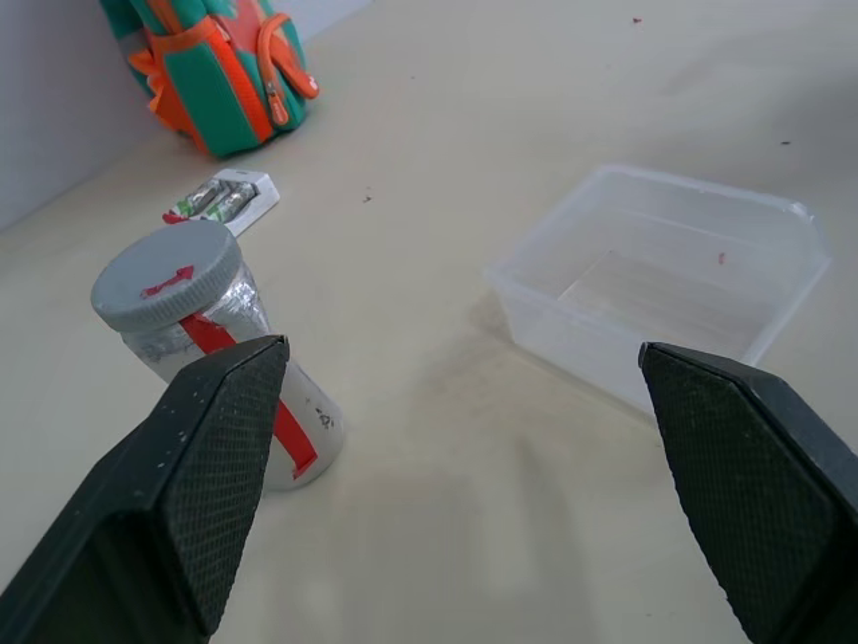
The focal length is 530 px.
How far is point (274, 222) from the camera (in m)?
0.426
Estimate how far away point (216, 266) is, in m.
0.163
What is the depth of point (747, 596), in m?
0.070
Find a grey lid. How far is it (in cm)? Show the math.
Location: (150, 262)
Edges: (96, 311), (234, 242)
Size in pixels = √((234 - 96)² + (311 - 242)²) = 154 px
Actual size ≈ 4.6 cm
Depth = focal length × actual size / size in pixels = 530 × 4.6 / 154 = 15.8 cm
